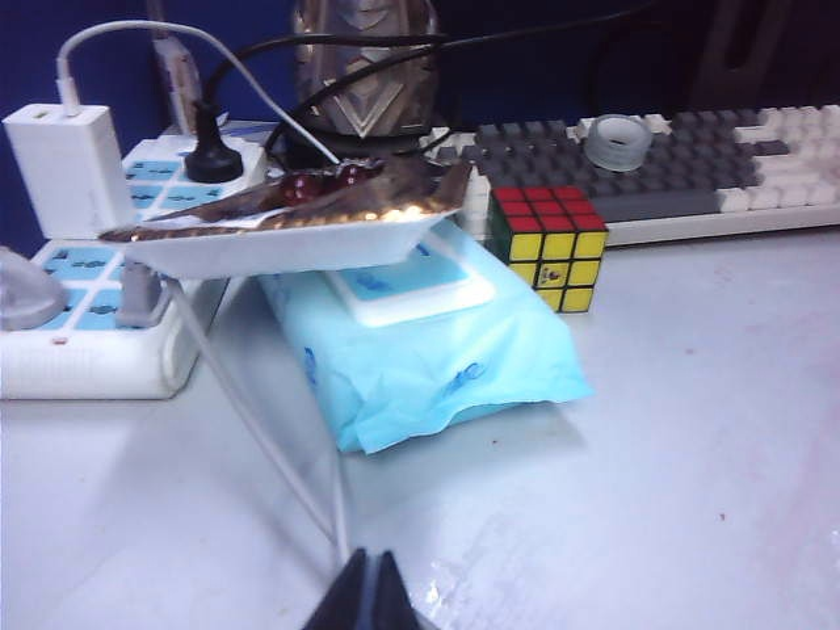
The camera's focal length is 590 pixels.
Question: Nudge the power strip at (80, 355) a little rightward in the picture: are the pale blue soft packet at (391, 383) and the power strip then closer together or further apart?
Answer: Closer together

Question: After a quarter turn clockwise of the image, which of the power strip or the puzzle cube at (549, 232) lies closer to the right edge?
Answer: The puzzle cube

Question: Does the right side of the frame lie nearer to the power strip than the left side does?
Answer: No

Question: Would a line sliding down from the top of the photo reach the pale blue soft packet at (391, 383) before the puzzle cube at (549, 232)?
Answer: No

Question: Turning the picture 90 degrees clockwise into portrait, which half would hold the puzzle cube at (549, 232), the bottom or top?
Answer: Bottom

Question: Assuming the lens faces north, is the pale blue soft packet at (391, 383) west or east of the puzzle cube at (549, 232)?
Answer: West

